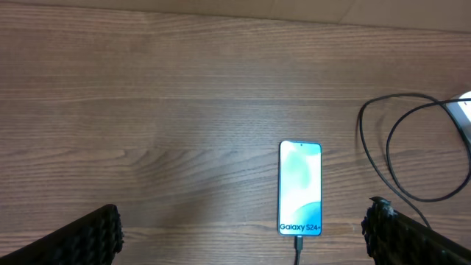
Left or right of the gripper: the phone?

Right.

How much more forward travel do the fingers need to be level with the phone?

About 26.0 centimetres.

